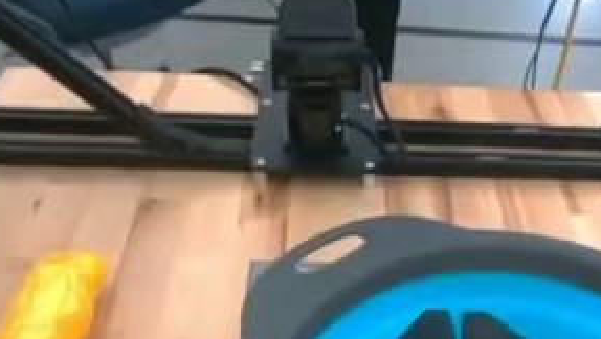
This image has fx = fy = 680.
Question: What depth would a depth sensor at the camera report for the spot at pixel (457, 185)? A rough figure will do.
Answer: 67 cm.

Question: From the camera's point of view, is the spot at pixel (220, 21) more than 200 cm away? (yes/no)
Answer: Yes.

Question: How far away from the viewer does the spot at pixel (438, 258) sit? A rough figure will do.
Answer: 27 cm.

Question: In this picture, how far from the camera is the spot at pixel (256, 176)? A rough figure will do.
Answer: 67 cm.

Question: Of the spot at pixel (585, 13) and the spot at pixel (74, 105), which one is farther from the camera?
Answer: The spot at pixel (585, 13).

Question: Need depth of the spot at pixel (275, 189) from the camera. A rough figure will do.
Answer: 66 cm.

